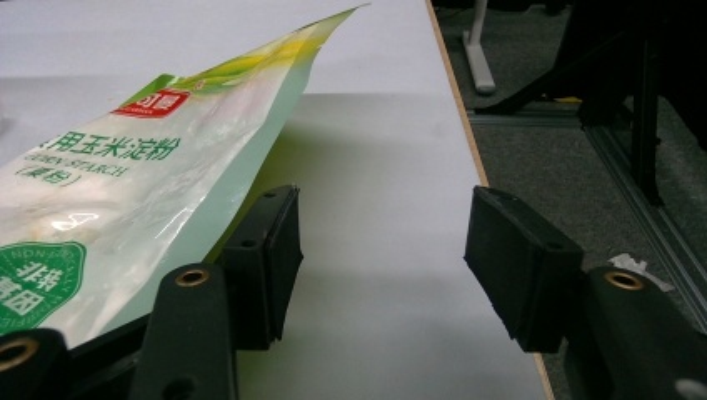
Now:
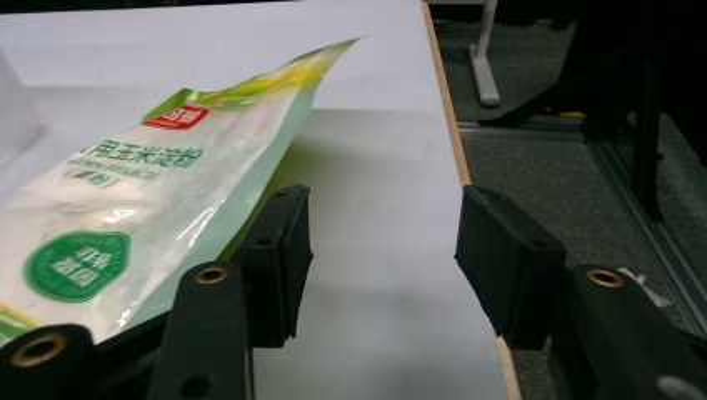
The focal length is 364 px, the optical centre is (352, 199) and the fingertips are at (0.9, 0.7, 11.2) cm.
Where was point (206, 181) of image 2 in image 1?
[184, 175]
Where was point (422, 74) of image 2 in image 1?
[426, 53]
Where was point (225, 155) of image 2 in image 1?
[207, 144]
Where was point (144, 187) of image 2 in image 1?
[110, 185]
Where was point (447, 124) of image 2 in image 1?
[457, 107]
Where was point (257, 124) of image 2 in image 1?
[244, 106]
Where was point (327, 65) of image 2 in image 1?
[324, 35]
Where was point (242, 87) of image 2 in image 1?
[226, 66]
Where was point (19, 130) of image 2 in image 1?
out of view
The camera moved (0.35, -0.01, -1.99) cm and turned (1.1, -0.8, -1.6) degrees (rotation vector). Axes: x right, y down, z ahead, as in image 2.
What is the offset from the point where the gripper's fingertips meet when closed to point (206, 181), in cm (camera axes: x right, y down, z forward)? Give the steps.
In image 1: (184, 175)
Lens distortion: small
With the camera's turn undone = (184, 175) rotated by (-1.1, 0.8, 1.6) degrees = (191, 178)
Disparity in x = 191 - 206 = -15 px
Pixels from centre = 191 - 352 = -161 px
Depth = (focal length * move right - pixels from centre * move ahead) / disparity = (364 * 0.35 - (-161) * (-1.99)) / (-15) = (127.4 - 320.39) / (-15) = -192.99 / (-15) = 12.9 cm
Right of the camera = (x - centre x) * depth / focal length = (206 - 352) * 12.9 / 364 = -5.2 cm
Down from the camera = (y - centre y) * depth / focal length = (181 - 199) * 12.9 / 364 = -0.6 cm
Offset = (right, down, depth) - fingertips = (-5.2, -0.6, 12.9) - (0.9, 0.7, 11.2) = (-6.1, -1.3, 1.7) cm
Between the fingers? no
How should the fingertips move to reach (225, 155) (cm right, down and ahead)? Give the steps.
In image 1: (207, 144)
Lens distortion: small, but the shift is too small to rely on once the turn is undone
Depth by eye: about 13.0 cm
Right of the camera = (x - centre x) * depth / focal length = (225 - 352) * 13.0 / 364 = -4.5 cm
Down from the camera = (y - centre y) * depth / focal length = (155 - 199) * 13.0 / 364 = -1.6 cm
Offset = (right, down, depth) - fingertips = (-4.5, -1.6, 13.0) - (0.9, 0.7, 11.2) = (-5.4, -2.3, 1.8) cm
Between the fingers? no
